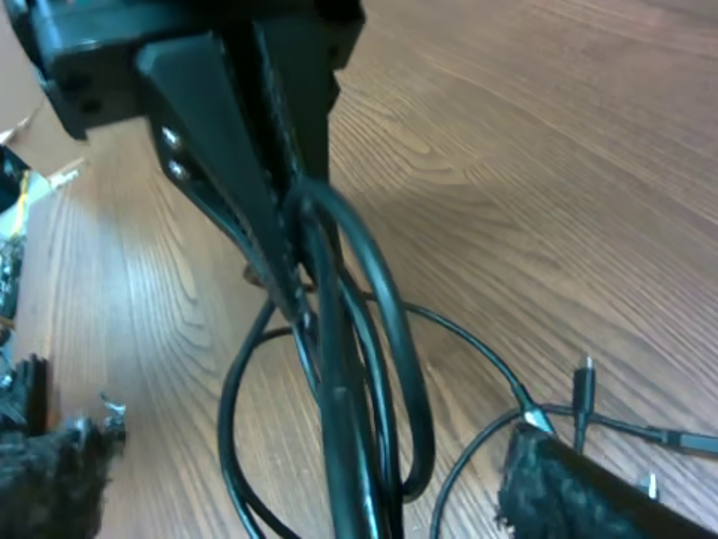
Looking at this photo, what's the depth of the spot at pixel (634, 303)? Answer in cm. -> The camera is 33.9cm from the spot at pixel (634, 303).
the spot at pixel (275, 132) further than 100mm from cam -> yep
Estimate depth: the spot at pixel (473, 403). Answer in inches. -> 13.3in, roughly.
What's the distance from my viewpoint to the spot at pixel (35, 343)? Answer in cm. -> That's 56.6cm.
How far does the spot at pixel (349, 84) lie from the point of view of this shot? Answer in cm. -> I'd estimate 62.6cm.
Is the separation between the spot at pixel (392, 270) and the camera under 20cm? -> nope
